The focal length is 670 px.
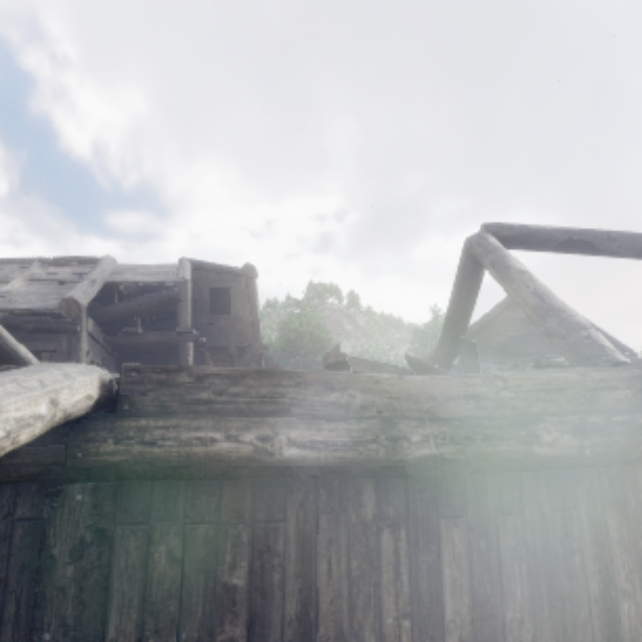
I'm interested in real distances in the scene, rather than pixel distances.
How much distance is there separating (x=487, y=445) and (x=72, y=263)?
21.2 m

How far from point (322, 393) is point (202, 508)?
4.03 ft

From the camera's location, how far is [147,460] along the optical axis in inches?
198

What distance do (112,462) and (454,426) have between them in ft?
8.36

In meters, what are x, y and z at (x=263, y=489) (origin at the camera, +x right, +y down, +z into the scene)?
(-0.41, 1.29, 5.14)

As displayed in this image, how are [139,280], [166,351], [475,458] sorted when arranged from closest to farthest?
[475,458], [139,280], [166,351]

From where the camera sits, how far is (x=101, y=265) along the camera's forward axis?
22.5 m

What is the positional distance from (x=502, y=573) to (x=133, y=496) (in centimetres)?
284

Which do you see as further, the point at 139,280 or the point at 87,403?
the point at 139,280

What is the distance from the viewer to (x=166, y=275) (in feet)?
74.6

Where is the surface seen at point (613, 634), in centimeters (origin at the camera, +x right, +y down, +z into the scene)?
(233, 251, 492)

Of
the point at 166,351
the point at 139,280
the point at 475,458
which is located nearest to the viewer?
the point at 475,458

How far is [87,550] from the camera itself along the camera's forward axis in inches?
190

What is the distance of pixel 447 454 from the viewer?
17.0ft

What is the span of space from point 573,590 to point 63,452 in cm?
396

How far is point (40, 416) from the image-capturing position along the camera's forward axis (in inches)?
148

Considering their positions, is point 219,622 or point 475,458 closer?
point 219,622

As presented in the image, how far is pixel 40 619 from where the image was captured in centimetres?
475

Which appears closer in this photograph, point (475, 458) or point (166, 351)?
point (475, 458)

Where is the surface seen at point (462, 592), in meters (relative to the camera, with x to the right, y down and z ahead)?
(1.11, 2.12, 4.99)

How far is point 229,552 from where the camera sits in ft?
16.2

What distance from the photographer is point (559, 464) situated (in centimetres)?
528

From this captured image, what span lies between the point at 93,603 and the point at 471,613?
270cm
